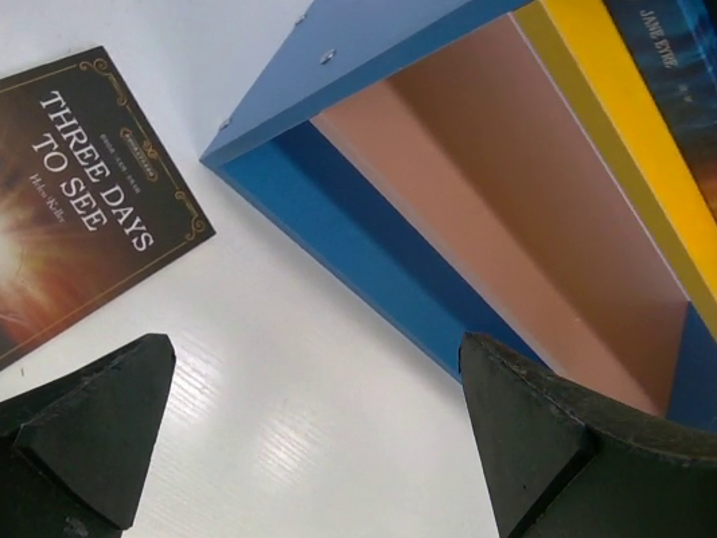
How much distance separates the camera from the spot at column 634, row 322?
19.6 inches
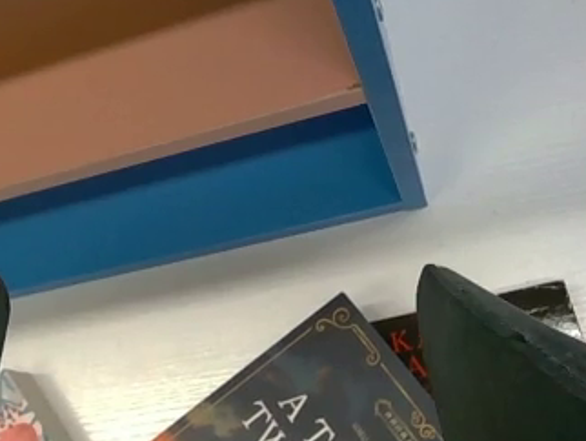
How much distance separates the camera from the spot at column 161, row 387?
15.7 inches
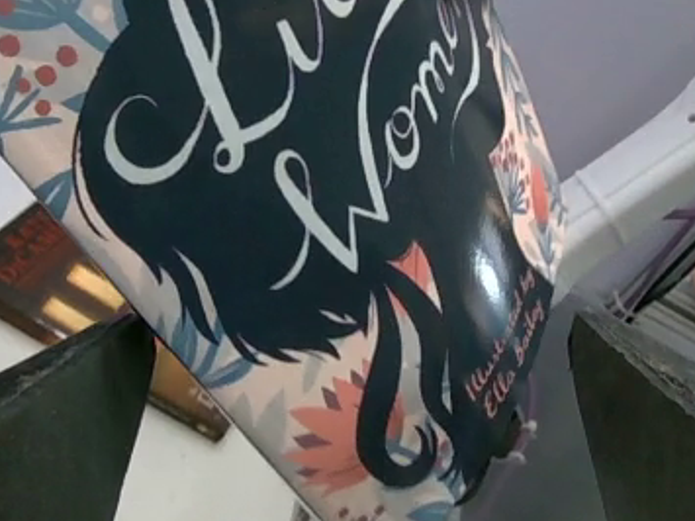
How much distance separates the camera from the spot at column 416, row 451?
6.4 inches
